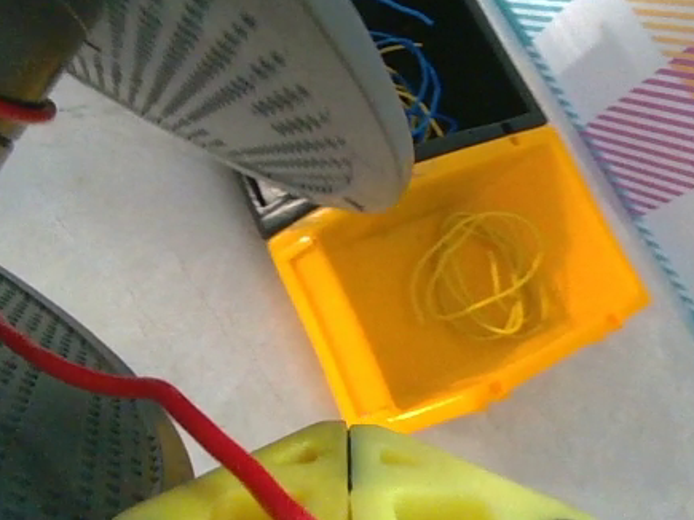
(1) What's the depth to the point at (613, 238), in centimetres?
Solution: 36.1 centimetres, roughly.
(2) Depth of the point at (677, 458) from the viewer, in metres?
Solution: Around 0.425 metres.
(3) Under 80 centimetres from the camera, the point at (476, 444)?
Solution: yep
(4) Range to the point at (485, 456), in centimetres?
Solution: The depth is 37.5 centimetres.
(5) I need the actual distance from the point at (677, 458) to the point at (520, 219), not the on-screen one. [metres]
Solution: They're about 0.197 metres apart.
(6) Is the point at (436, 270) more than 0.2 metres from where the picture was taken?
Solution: yep
